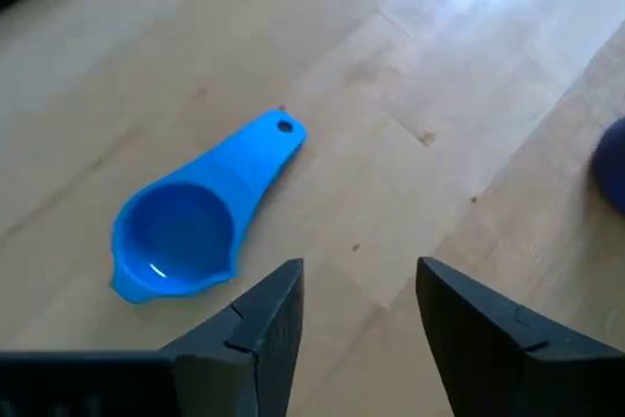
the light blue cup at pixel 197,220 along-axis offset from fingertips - 11 centimeters
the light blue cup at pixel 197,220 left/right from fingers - 9 centimeters left
